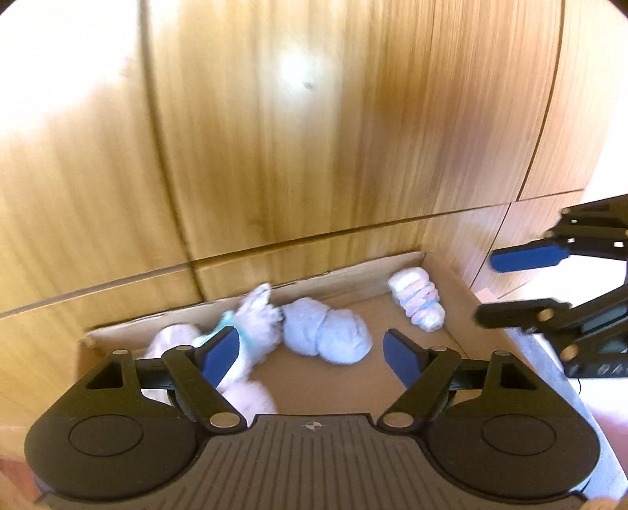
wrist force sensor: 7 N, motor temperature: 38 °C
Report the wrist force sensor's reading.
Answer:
7 N
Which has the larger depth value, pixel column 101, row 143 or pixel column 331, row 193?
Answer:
Pixel column 331, row 193
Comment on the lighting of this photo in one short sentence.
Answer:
The scene is brightly lit, with glare on the wood panels and an overexposed area at the right.
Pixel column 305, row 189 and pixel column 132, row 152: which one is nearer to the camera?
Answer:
Pixel column 132, row 152
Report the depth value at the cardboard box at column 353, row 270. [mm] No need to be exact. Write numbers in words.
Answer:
Two hundred seventy-six millimetres
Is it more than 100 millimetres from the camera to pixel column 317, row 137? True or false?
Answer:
True
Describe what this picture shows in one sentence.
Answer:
A black gripper with blue pads is held over an open cardboard box containing several soft, bundled pieces of fabric, in front of wood-grain panels, with another similar gripper at the right.
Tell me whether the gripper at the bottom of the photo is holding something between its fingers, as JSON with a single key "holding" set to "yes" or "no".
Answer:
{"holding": "no"}
